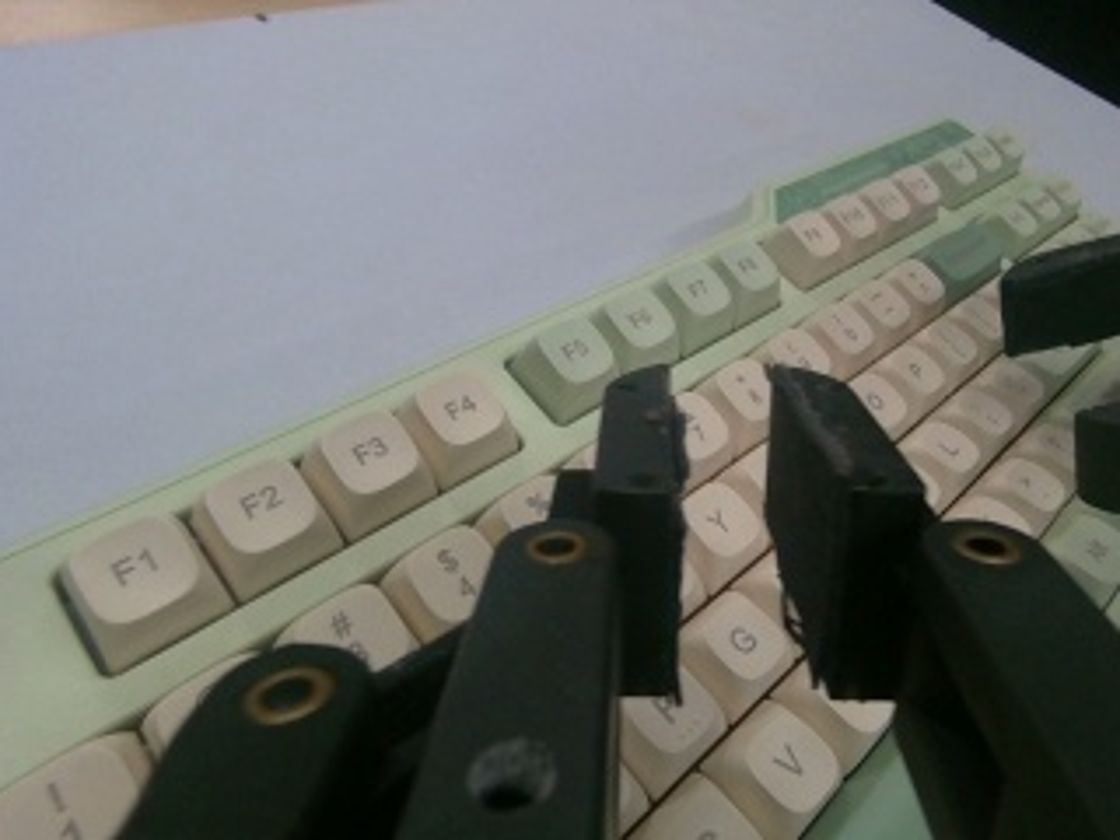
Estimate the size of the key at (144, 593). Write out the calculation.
True size ≈ 1.8 cm
Edges: (111, 534), (171, 640)
Size in pixels = √((171 - 111)² + (640 - 534)²) = 122 px
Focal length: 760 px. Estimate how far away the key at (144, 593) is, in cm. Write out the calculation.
Distance from the camera = focal length × true size / size in pixels = 760 × 1.8 / 122 = 11.2 cm
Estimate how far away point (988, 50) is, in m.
0.449
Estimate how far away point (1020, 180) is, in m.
0.275
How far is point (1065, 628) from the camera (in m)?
0.062
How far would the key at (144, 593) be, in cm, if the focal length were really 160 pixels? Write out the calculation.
Distance from the camera = focal length × true size / size in pixels = 160 × 1.8 / 122 = 2.4 cm
